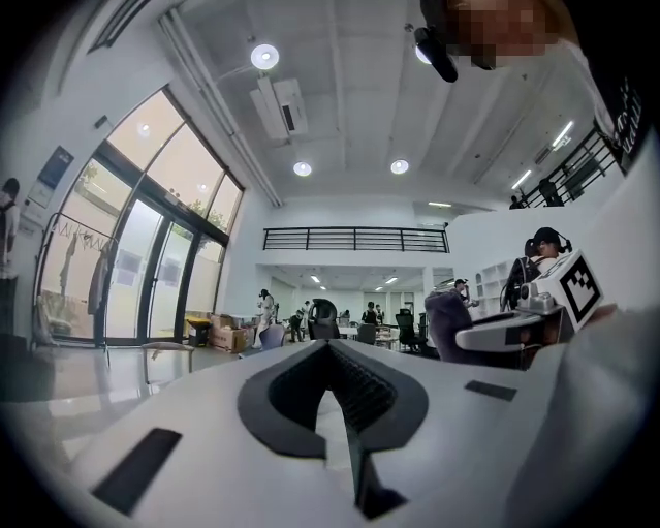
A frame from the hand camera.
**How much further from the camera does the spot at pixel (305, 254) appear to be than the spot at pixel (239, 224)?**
82 centimetres

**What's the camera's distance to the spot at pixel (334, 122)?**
342 centimetres

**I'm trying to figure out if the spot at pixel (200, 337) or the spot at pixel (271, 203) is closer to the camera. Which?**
the spot at pixel (200, 337)

